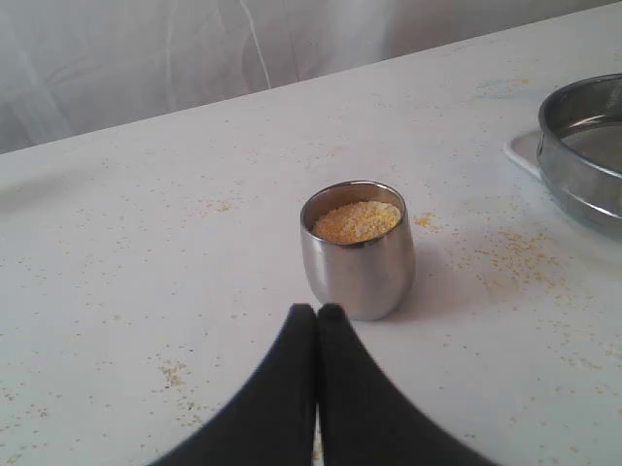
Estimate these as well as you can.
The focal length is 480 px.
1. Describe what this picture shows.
A shiny metal cup of yellow-orange grains stands on a pale surface with grains scattered around it, a round metal vessel is partly visible at the right, and a black gripper reaches in from the bottom.
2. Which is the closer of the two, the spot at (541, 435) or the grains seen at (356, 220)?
the spot at (541, 435)
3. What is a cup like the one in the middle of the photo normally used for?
It is normally used for holding drinks or small amounts of food.
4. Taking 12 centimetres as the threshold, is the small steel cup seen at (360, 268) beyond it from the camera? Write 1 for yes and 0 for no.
1
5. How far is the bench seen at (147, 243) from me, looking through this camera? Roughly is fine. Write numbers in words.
forty-three centimetres
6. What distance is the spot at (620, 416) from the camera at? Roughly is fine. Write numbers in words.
twenty-four centimetres
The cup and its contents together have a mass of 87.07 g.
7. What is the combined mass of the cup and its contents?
The combined mass is 87.07 g.
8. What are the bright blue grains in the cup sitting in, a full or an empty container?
The grains are not blue but yellow-orange, and the container holding them is mostly full.
